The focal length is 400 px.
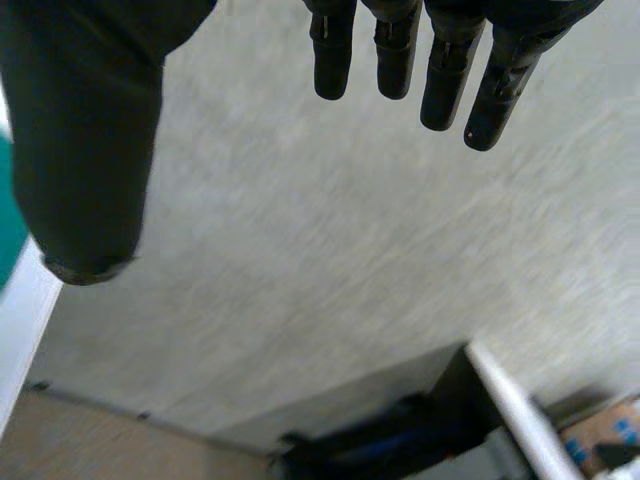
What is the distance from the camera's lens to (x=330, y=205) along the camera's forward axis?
0.713 m

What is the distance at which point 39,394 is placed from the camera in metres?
0.853

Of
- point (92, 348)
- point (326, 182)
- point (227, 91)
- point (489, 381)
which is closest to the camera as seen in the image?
point (227, 91)

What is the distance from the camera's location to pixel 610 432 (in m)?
1.446

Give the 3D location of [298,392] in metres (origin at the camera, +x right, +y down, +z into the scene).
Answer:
(-0.051, 0.439, 1.107)

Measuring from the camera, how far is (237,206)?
676 millimetres

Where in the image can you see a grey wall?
(350, 260)

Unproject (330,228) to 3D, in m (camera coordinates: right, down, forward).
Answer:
(0.026, -0.016, 0.746)

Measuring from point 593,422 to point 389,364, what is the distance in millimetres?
994

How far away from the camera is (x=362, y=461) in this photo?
4.124 feet

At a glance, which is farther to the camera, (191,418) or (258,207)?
(191,418)

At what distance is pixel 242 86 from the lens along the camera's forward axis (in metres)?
0.550

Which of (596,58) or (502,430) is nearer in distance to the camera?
(596,58)

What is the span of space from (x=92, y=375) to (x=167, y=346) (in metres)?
0.195

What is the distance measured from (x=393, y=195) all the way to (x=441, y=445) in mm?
943

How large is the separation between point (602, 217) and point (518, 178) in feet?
0.965

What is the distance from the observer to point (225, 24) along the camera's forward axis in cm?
49.7

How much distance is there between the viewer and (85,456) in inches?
33.66
